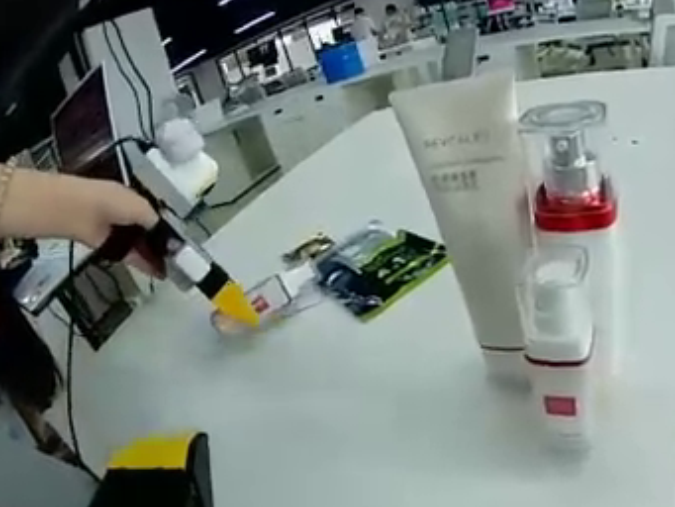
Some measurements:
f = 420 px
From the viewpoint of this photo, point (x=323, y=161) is 0.922 m away.
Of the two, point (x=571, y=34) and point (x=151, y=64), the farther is point (x=151, y=64).
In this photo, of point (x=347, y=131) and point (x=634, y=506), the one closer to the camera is point (x=634, y=506).
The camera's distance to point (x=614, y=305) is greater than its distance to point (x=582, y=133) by 0.028 m.
